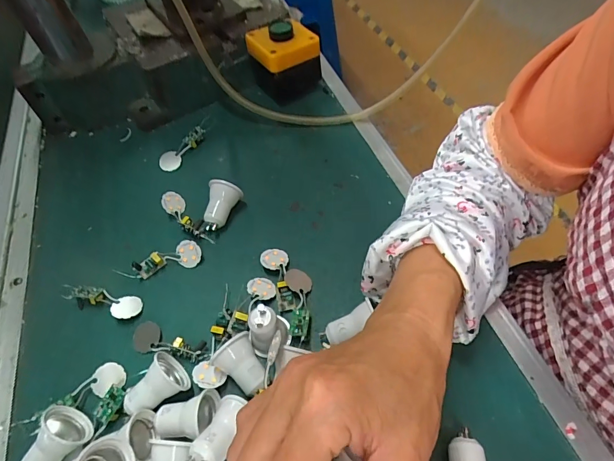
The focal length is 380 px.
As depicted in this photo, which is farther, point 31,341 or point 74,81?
point 74,81

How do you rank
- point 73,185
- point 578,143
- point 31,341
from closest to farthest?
1. point 578,143
2. point 31,341
3. point 73,185

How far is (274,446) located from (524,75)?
10.96 inches

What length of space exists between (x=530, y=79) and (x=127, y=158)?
1.348 feet

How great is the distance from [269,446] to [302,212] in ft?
0.799

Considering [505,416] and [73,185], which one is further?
[73,185]

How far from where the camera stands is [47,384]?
29.3cm

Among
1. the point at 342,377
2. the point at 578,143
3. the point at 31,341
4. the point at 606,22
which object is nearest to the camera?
the point at 342,377

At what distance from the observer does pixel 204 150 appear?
43.3 cm

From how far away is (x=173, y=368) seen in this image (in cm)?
28.6

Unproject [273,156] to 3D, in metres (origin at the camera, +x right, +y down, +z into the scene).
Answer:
(-0.038, -0.084, 0.425)

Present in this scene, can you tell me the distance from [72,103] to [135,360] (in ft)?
1.141

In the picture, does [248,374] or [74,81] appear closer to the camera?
[248,374]

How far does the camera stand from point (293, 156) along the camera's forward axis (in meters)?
0.421

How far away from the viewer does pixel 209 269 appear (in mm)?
340

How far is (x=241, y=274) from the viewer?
0.335 metres

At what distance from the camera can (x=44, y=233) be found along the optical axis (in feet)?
1.263

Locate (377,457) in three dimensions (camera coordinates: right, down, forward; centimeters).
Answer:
(2.8, 9.1, 15.1)

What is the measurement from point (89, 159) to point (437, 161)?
0.394m

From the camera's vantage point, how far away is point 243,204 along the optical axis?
15.04 inches

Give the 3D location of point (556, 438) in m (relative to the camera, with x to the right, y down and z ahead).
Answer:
(0.160, 0.134, 0.243)

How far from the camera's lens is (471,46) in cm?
42.0

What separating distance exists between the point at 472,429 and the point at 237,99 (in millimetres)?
402
